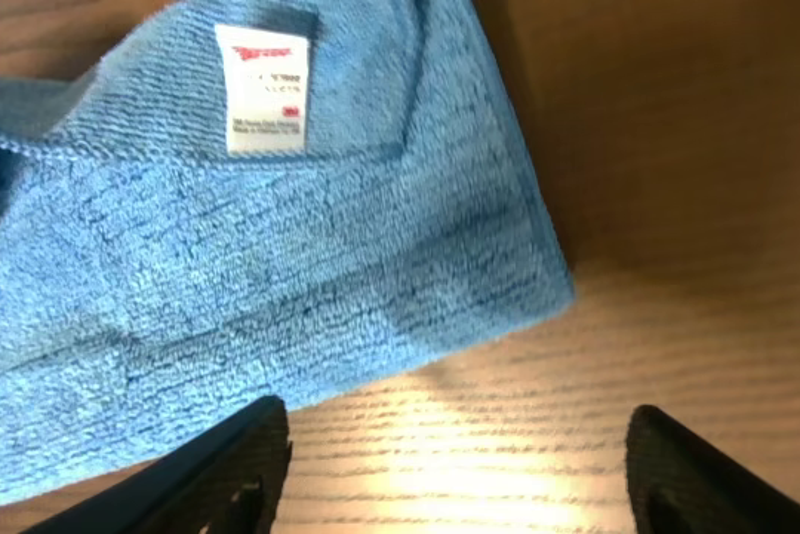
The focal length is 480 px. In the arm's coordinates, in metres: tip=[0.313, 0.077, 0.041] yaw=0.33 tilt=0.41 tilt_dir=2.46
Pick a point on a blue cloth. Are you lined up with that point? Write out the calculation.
Blue cloth: pixel (212, 279)
Spot straight below the gripper: (495, 367)
Gap right in the picture ~ -0.090 m
Gap up in the picture ~ 0.024 m
Picture right, in the arm's axes = (cos(yaw), sin(yaw)) = (cos(0.33), sin(0.33)) = (0.946, 0.324)
Picture up, in the arm's axes = (-sin(yaw), cos(yaw)) = (-0.324, 0.946)
Move = gap right * picture right + gap up * picture up = -0.090 * (0.946, 0.324) + 0.024 * (-0.324, 0.946) = (-0.093, -0.006) m
Target = tip + move = (0.313, 0.077) + (-0.093, -0.006) = (0.220, 0.071) m
Length of the move = sqrt((-0.093)**2 + (-0.006)**2) = 0.093 m
Lined up (within 0.02 m)? 0.093 >= 0.02, so no
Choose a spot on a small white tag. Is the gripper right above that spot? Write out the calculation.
Small white tag: pixel (264, 54)
Spot straight below the gripper: (495, 367)
Gap right in the picture ~ -0.055 m
Gap up in the picture ~ 0.084 m
Picture right, in the arm's axes = (cos(yaw), sin(yaw)) = (cos(0.33), sin(0.33)) = (0.946, 0.324)
Picture up, in the arm's axes = (-sin(yaw), cos(yaw)) = (-0.324, 0.946)
Move = gap right * picture right + gap up * picture up = -0.055 * (0.946, 0.324) + 0.084 * (-0.324, 0.946) = (-0.079, 0.062) m
Target = tip + move = (0.313, 0.077) + (-0.079, 0.062) = (0.234, 0.139) m
Length of the move = sqrt((-0.079)**2 + 0.062**2) = 0.100 m
Lined up (within 0.02 m)? 0.100 >= 0.02, so no
